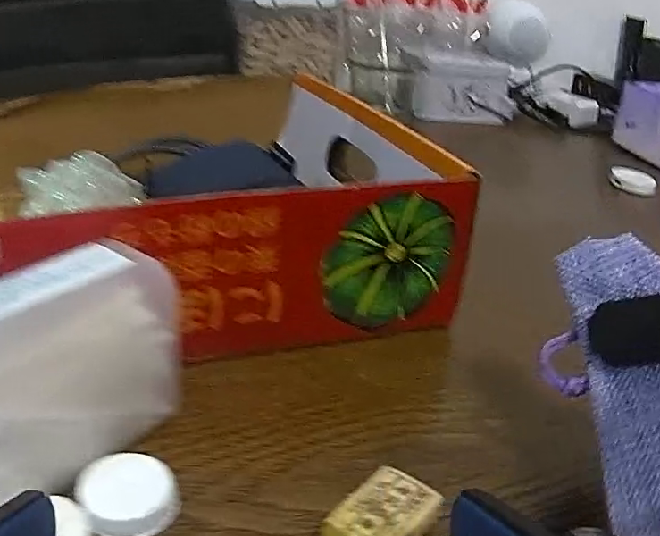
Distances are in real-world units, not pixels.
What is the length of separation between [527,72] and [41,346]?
2.405 feet

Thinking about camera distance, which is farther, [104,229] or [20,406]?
[104,229]

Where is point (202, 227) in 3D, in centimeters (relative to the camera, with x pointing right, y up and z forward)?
(-4.4, 1.4, 23.0)

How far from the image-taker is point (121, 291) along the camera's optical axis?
0.19 meters

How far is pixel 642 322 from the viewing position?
0.18 m

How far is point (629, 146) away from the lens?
0.63 metres

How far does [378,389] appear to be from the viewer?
255 mm

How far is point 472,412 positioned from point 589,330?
6.9 centimetres

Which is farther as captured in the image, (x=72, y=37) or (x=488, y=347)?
(x=72, y=37)

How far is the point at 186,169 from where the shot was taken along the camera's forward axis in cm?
35.0

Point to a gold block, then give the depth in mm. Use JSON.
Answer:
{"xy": [381, 519], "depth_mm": 180}

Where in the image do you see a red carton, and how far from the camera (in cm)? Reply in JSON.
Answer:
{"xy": [223, 271], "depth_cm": 24.2}

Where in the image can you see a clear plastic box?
(36,386)

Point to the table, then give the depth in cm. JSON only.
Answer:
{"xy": [304, 379], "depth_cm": 25.7}

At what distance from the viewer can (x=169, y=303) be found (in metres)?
0.20

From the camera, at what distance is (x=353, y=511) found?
18.3cm

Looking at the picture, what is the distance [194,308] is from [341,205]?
67 mm

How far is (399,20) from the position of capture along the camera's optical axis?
0.66m

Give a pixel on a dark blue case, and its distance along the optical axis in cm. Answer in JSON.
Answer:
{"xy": [219, 165], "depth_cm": 34.5}

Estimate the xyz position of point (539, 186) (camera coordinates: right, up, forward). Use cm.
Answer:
(16.4, 6.5, 50.1)

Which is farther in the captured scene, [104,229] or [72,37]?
[72,37]

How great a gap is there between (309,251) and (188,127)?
0.23 metres
